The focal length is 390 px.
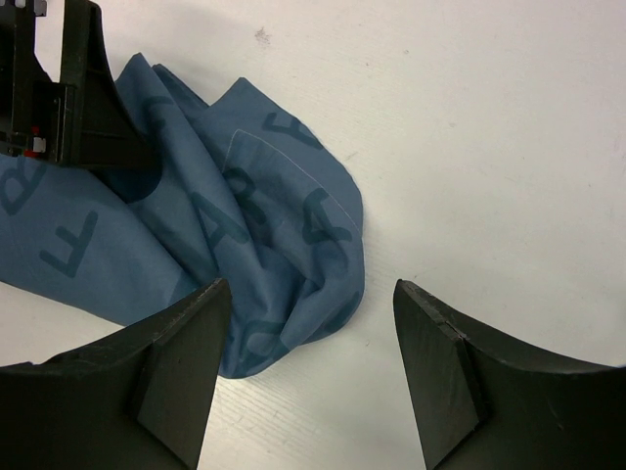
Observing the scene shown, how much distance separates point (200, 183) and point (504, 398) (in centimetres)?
26.7

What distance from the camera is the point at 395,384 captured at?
0.303 meters

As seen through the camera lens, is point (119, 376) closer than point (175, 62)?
Yes

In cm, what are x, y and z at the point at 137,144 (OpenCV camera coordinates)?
(-13.0, -6.7, 28.9)

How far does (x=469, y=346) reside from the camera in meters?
0.081

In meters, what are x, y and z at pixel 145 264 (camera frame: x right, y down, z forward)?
(-0.120, 0.023, 0.281)

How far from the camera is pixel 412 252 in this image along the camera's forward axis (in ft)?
1.056

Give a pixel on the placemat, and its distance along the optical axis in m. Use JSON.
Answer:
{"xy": [245, 236], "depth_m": 0.277}

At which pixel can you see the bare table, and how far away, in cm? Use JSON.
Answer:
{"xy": [469, 146], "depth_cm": 33.7}

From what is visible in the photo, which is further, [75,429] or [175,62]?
[175,62]

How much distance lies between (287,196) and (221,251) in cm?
7.0

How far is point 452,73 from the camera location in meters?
0.352

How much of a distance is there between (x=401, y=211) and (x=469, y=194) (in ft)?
0.199

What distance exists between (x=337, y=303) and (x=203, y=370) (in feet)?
0.597

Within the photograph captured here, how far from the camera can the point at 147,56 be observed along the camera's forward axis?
0.375 m

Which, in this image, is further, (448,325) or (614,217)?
(614,217)

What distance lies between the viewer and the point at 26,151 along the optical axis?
0.769 feet

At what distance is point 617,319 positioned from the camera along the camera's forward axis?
302 mm

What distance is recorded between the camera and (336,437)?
0.298 metres
